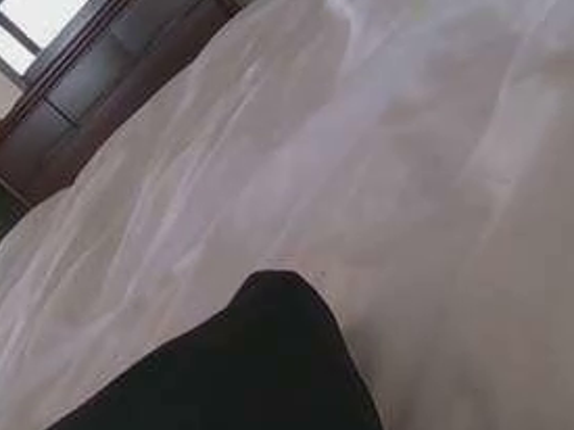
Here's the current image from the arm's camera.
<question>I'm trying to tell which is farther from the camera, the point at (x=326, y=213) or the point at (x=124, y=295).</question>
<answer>point at (x=124, y=295)</answer>
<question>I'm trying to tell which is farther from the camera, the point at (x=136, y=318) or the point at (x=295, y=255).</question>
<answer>point at (x=136, y=318)</answer>
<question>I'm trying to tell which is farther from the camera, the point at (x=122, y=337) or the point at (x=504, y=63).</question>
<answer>point at (x=122, y=337)</answer>
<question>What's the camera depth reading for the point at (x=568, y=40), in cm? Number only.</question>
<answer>34.0</answer>
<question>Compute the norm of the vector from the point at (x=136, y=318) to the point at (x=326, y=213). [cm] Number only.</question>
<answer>17.6</answer>
